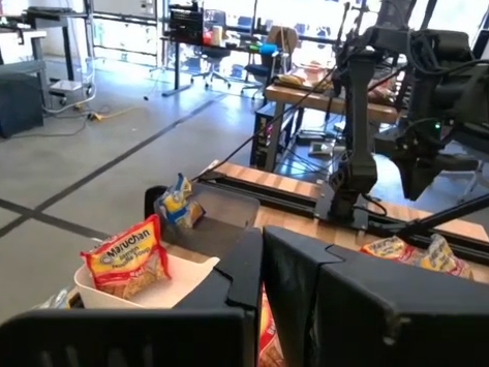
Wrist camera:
<question>If the image is split into two equal columns numbered 0 and 1 from the right, which holds the crinkly red-edged yellow noodle packet near column 126, row 263, column 0 or column 1?</question>
<answer>Column 1</answer>
<question>Tapping the white bin near column 165, row 293 on its right edge sends it which way, toward the centre or away from the centre of the image?</question>
<answer>Away from the centre</answer>
